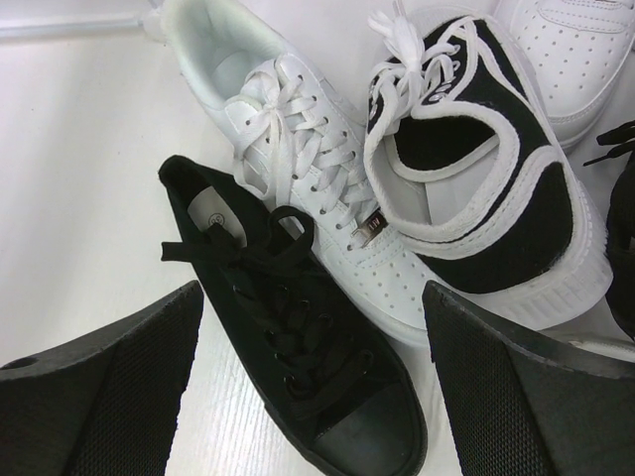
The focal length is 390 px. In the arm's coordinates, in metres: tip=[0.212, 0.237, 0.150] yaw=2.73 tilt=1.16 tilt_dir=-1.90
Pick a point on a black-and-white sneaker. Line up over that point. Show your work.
Black-and-white sneaker: at (521, 253)
Going straight down, the gripper lands at: (341, 315)
Error right in the image ≈ 0.079 m
Error up in the image ≈ 0.013 m
Image right, in the arm's axes = (cos(yaw), sin(yaw)) = (cos(2.73), sin(2.73)) = (-0.916, 0.400)
Image up, in the arm's axes = (-sin(yaw), cos(yaw)) = (-0.400, -0.916)
Move = error right · image right + error up · image up = 0.079 · (-0.916, 0.400) + 0.013 · (-0.400, -0.916) = (-0.078, 0.020) m
Target = tip + move = (0.212, 0.237) + (-0.078, 0.020) = (0.134, 0.257) m
Distance to move = √((-0.078)² + 0.020²) = 0.081 m
Lined up to begin with (within 0.02 m)? 0.081 ≥ 0.02, so no
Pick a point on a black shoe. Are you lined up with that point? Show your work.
Black shoe: at (333, 386)
Going straight down, the gripper lands at: (341, 315)
Error right in the image ≈ -0.005 m
Error up in the image ≈ -0.041 m
Image right, in the arm's axes = (cos(yaw), sin(yaw)) = (cos(2.73), sin(2.73)) = (-0.916, 0.400)
Image up, in the arm's axes = (-sin(yaw), cos(yaw)) = (-0.400, -0.916)
Move = error right · image right + error up · image up = -0.005 · (-0.916, 0.400) + (-0.041) · (-0.400, -0.916) = (0.021, 0.036) m
Target = tip + move = (0.212, 0.237) + (0.021, 0.036) = (0.233, 0.273) m
Distance to move = √(0.021² + 0.036²) = 0.042 m
Lined up (within 0.02 m)? 0.042 ≥ 0.02, so no
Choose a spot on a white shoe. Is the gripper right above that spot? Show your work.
White shoe: at (576, 44)
Going straight down, the gripper lands at: (341, 315)
Error right in the image ≈ 0.155 m
Error up in the image ≈ 0.162 m
Image right, in the arm's axes = (cos(yaw), sin(yaw)) = (cos(2.73), sin(2.73)) = (-0.916, 0.400)
Image up, in the arm's axes = (-sin(yaw), cos(yaw)) = (-0.400, -0.916)
Move = error right · image right + error up · image up = 0.155 · (-0.916, 0.400) + 0.162 · (-0.400, -0.916) = (-0.207, -0.086) m
Target = tip + move = (0.212, 0.237) + (-0.207, -0.086) = (0.005, 0.151) m
Distance to move = √((-0.207)² + (-0.086)²) = 0.224 m
Lined up (within 0.02 m)? 0.224 ≥ 0.02, so no
